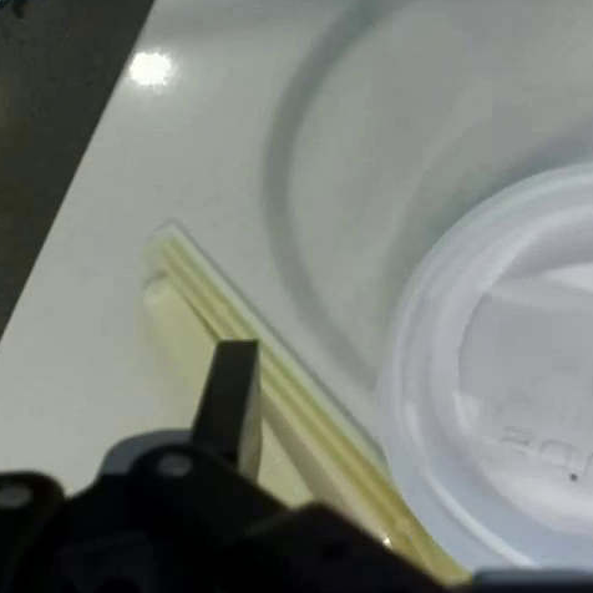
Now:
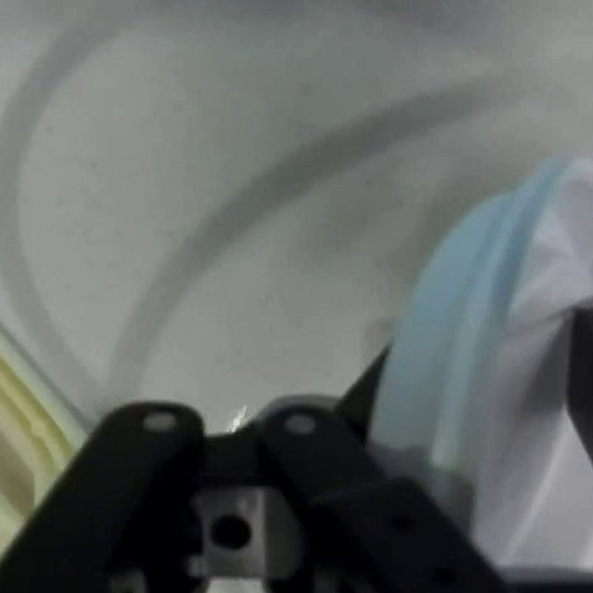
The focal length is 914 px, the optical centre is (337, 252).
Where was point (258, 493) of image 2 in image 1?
on the gripper
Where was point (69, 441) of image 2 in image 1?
[429, 536]
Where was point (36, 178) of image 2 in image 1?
[397, 302]
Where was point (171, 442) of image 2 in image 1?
on the gripper
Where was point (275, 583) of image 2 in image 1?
on the gripper
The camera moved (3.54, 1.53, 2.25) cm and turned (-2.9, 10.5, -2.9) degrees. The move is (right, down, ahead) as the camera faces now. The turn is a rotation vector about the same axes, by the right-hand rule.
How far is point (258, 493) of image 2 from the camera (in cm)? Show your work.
In image 1: it moves with the camera, so can't triangulate
Depth by eye ≈ 11.1 cm
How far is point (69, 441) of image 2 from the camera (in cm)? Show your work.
In image 1: (429, 536)
Lens distortion: small
With the camera's turn undone = (429, 536) rotated by (2.9, -10.5, 2.9) degrees = (248, 486)
Shift in x = 248 − 69 = 179 px
Pixels from centre = 248 − 337 = -89 px
Depth = (focal length × move right − pixels from centre × move ahead) ÷ shift = (914 × 3.54 − (-89) × 2.25) ÷ 179 = (3235.56 − (-200.25)) ÷ 179 = 3435.81 ÷ 179 = 19.2 cm
